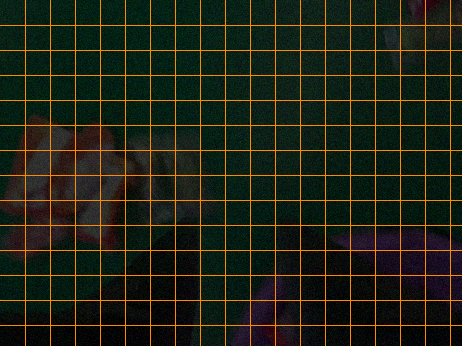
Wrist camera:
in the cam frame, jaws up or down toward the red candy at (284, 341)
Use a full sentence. To face the red candy at (284, 341) head-on, the arm should shift in its camera frame down.
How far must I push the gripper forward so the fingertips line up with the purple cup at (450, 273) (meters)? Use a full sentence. Along the gripper's pointing direction, the purple cup at (450, 273) lies ahead of the fingertips by 0.071 meters.
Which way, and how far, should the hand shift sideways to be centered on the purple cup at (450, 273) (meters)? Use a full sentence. The TCP must translate sideways to align with the purple cup at (450, 273), by 0.119 meters right.
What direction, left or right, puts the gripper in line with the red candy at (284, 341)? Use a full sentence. In the photo, the red candy at (284, 341) is found to the right of the gripper.
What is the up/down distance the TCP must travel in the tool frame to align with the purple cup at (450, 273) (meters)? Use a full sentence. Aligning the fingers with the purple cup at (450, 273), as seen in the wrist camera, takes a vertical move of 0.064 meters down.
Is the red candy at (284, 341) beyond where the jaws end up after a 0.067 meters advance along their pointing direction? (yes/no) Yes.
